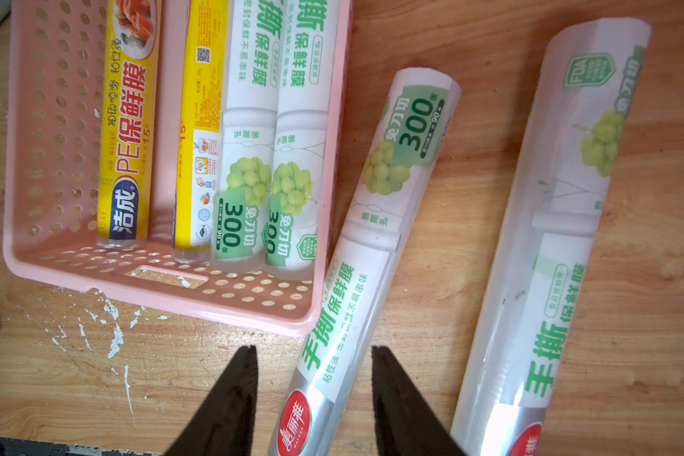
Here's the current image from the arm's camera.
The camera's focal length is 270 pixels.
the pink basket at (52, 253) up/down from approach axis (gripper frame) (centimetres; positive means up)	-4
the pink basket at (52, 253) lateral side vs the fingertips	left
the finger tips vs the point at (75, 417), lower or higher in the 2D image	higher
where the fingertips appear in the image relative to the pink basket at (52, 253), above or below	below
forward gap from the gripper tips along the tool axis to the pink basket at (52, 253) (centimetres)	12
